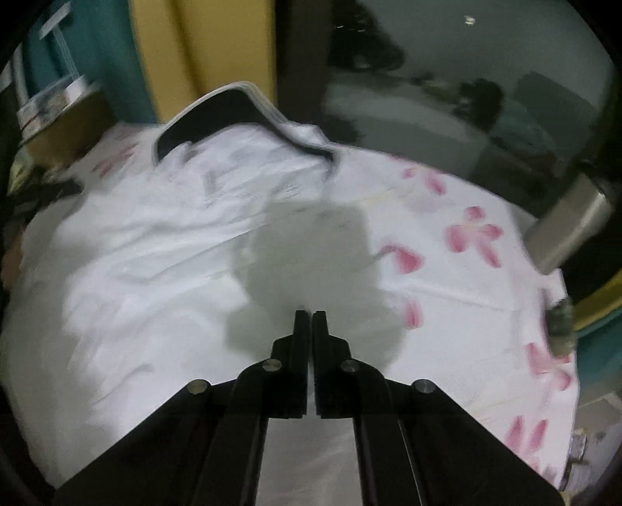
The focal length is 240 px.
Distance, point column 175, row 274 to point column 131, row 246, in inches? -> 3.1in.
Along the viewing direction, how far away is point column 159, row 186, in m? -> 0.235m.
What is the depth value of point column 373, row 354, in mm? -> 158mm.
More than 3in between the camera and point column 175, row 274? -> Yep.
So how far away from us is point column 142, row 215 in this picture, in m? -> 0.223m.
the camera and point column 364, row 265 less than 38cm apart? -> Yep.
